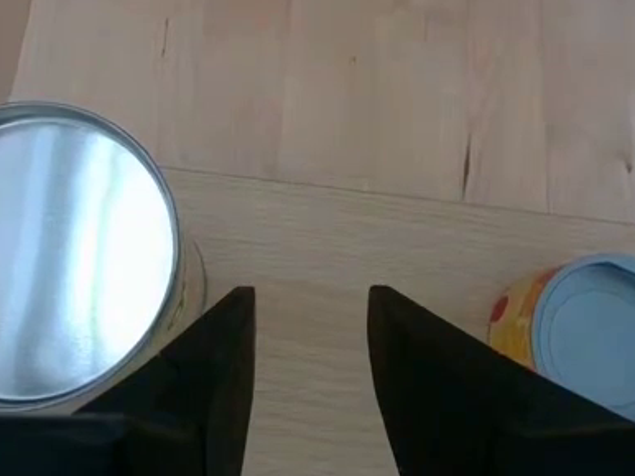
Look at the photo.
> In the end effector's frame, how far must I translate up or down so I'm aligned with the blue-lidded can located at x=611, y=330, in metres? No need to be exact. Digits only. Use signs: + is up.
-0.05
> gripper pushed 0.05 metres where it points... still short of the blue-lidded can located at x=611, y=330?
Yes.
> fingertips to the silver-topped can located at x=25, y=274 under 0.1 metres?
Yes.
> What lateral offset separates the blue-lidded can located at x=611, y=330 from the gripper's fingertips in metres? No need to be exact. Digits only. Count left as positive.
-0.12
